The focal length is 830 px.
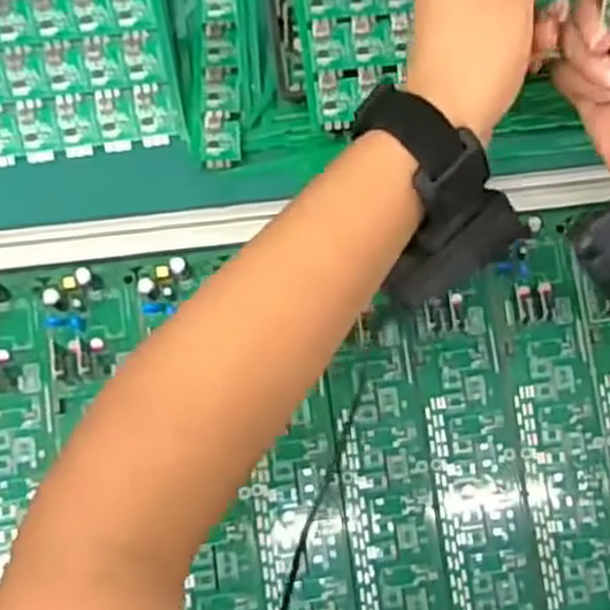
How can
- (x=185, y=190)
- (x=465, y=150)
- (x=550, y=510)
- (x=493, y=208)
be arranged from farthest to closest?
(x=185, y=190), (x=550, y=510), (x=493, y=208), (x=465, y=150)

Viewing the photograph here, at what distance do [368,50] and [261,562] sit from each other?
273 mm

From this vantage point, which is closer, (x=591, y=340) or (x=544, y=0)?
(x=544, y=0)

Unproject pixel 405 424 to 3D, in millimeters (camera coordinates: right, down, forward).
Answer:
(55, 65, 448)

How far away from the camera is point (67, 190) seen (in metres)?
0.489

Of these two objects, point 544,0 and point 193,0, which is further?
point 193,0

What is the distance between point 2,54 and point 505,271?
0.289 metres

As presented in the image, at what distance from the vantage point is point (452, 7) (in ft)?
1.158

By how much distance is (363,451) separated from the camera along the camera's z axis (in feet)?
1.466

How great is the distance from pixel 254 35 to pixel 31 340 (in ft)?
0.674

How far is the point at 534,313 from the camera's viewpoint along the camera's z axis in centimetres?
45.5

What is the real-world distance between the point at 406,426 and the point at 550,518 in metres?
0.093

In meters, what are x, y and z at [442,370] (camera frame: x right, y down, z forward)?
(0.076, 0.036, 0.453)

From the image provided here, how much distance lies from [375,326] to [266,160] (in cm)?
10.9

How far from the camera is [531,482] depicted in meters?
0.435

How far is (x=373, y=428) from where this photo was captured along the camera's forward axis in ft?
1.474

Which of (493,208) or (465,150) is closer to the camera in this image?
(465,150)

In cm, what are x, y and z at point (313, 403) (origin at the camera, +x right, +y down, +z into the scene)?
(0.5, 5.4, 45.4)

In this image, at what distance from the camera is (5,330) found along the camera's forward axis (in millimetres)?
475

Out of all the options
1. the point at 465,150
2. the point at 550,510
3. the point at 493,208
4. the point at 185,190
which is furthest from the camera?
the point at 185,190

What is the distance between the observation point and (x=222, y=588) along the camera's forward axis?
1.425ft

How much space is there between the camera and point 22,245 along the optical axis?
19.47 inches

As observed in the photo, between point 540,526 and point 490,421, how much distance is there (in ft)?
0.206
